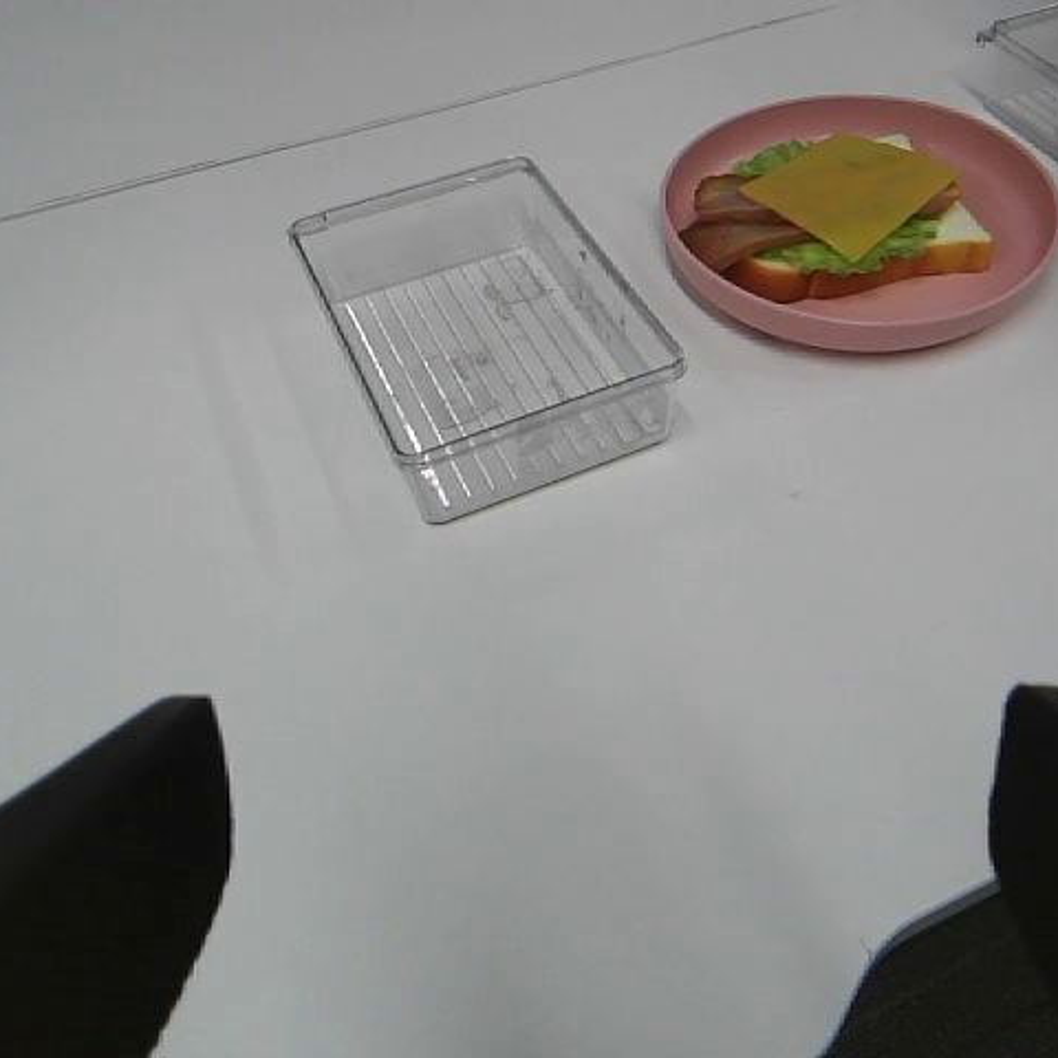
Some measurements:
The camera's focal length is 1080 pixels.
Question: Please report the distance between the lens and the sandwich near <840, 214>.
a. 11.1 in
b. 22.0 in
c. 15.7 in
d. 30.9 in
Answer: b

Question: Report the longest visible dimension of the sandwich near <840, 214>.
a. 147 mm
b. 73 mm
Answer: a

